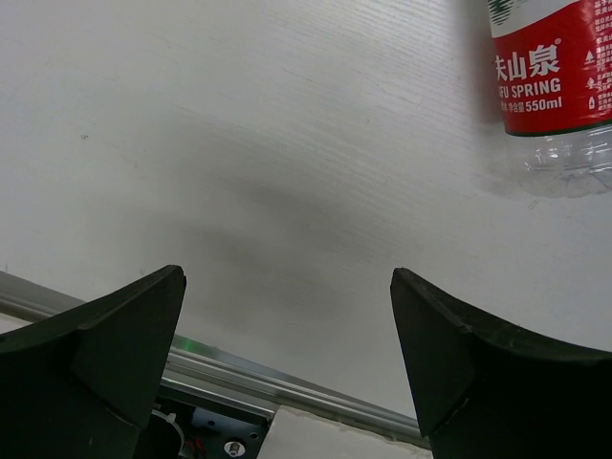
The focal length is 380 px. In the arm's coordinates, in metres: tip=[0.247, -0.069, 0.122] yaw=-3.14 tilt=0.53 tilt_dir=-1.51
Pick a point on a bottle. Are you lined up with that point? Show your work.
Bottle: pixel (553, 43)
Going straight down, the gripper lands at: (298, 199)
Offset right in the picture: about 0.115 m
Offset up in the picture: about 0.089 m
Picture right, in the arm's axes = (cos(yaw), sin(yaw)) = (cos(-3.14), sin(-3.14)) = (-1.000, -0.002)
Picture up, in the arm's axes = (-sin(yaw), cos(yaw)) = (0.002, -1.000)
Move = offset right * picture right + offset up * picture up = 0.115 * (-1.000, -0.002) + 0.089 * (0.002, -1.000) = (-0.115, -0.089) m
Target = tip + move = (0.247, -0.069) + (-0.115, -0.089) = (0.132, -0.158) m
Distance to move = sqrt((-0.115)^2 + (-0.089)^2) = 0.145 m
Lined up (within 0.02 m)? 0.145 >= 0.02, so no
